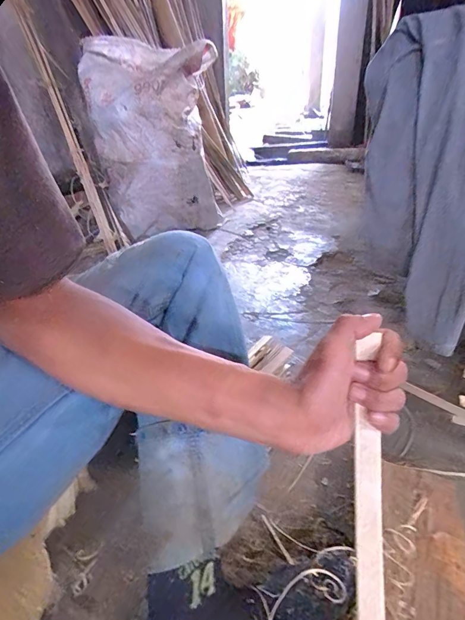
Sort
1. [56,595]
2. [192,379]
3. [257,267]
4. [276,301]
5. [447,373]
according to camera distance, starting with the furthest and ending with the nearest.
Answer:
1. [257,267]
2. [276,301]
3. [447,373]
4. [56,595]
5. [192,379]

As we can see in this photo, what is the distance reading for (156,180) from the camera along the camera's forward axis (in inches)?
51.64

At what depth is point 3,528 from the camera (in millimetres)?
286

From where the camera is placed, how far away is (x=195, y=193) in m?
1.427

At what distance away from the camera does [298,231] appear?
1473 mm

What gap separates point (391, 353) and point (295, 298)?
747 mm

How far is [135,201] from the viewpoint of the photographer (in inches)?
52.01

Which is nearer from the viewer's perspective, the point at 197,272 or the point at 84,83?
the point at 197,272

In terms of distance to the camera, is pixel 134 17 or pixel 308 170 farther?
pixel 308 170

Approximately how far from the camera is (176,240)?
445 mm

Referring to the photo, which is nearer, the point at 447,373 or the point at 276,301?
the point at 447,373

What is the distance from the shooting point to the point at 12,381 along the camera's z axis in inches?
13.15

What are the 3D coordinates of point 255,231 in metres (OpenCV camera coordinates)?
(0.098, -0.328, 1.518)

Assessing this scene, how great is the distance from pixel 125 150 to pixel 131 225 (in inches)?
10.71

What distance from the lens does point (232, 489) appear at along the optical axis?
36.7 cm

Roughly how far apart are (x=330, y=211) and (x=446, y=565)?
1.561 m

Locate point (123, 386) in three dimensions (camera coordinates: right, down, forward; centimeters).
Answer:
(-8.7, 6.1, 29.0)

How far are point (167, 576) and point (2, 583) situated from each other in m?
0.145

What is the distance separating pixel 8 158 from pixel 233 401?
238 mm

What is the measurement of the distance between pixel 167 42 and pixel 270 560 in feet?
5.904

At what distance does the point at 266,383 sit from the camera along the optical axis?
0.893 feet

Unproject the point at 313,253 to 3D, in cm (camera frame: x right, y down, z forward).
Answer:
(28.2, -19.7, 127.7)

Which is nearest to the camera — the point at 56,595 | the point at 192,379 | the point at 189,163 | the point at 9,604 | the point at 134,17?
the point at 192,379
